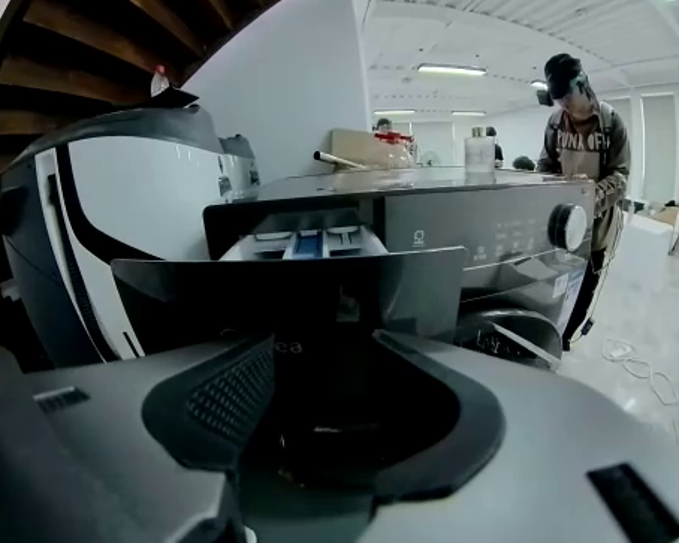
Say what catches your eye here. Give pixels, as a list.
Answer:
- person (581, 147)

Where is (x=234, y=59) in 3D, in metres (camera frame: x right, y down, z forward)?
(-0.711, -1.424, 1.014)

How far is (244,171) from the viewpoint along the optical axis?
3.471ft

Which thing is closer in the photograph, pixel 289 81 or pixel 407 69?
pixel 289 81

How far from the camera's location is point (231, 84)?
1107 millimetres

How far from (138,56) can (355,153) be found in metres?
1.496

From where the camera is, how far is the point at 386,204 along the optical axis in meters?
0.216

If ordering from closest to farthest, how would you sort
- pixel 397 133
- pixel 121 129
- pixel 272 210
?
pixel 272 210 → pixel 121 129 → pixel 397 133

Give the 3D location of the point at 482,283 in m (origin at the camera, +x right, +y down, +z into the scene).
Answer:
(0.172, 0.020, 0.257)

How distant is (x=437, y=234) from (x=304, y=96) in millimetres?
1582

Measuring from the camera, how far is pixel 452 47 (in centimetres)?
210.6

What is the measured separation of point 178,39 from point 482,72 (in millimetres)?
4064

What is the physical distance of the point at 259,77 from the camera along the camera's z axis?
44.18 inches

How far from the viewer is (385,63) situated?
2.709m

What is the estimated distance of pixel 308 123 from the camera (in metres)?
1.347

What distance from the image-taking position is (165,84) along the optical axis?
45.0 cm

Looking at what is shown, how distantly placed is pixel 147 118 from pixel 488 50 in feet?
14.102

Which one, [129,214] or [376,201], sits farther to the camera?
[129,214]
